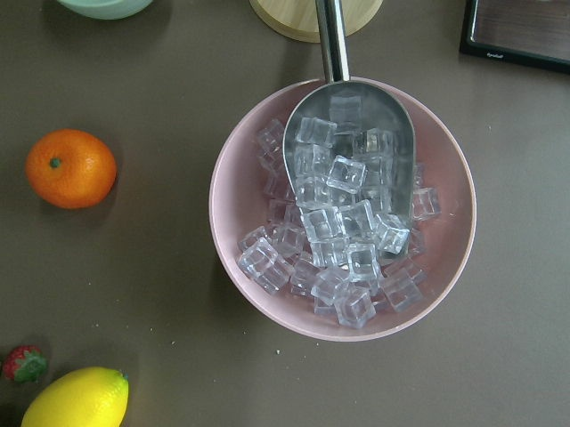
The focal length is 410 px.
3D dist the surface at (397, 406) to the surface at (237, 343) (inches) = 6
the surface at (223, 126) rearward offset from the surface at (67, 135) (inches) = 2
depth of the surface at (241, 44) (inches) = 17
